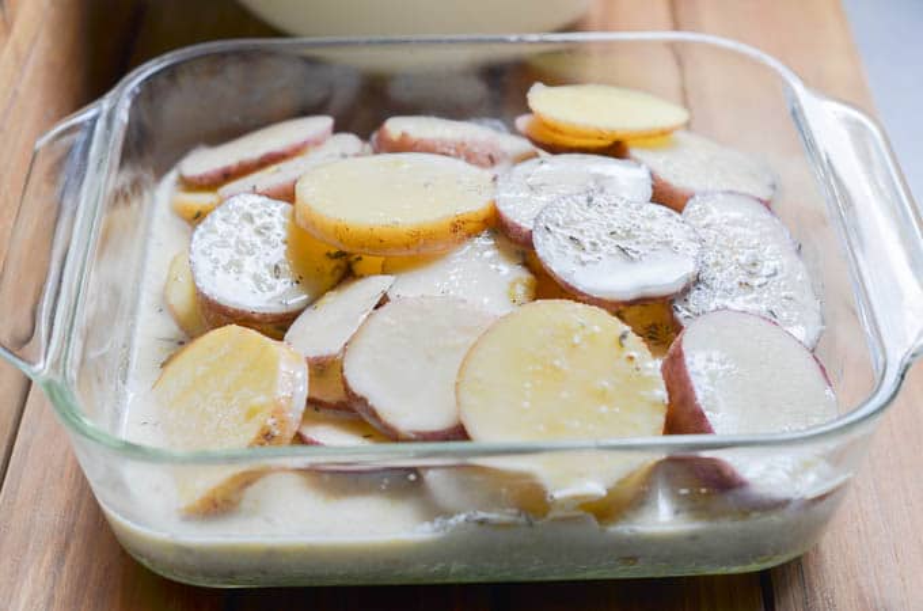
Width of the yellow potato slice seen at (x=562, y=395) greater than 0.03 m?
Yes
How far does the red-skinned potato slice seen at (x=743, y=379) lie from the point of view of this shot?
~0.493 m
